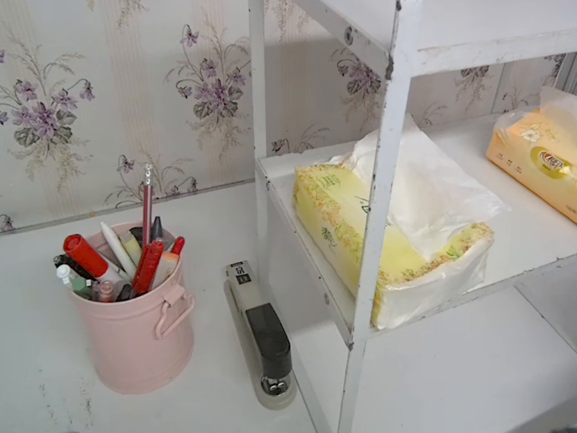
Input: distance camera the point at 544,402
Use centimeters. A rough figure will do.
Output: 44cm or so.
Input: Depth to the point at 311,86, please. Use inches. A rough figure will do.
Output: I'd say 27in.
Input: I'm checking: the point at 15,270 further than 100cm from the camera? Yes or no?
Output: no
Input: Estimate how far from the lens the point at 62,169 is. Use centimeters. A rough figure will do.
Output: Close to 61cm.
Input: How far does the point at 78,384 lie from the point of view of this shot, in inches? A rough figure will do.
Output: 18in from the camera.
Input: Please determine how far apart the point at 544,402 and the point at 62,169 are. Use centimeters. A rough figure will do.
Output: About 60cm apart.
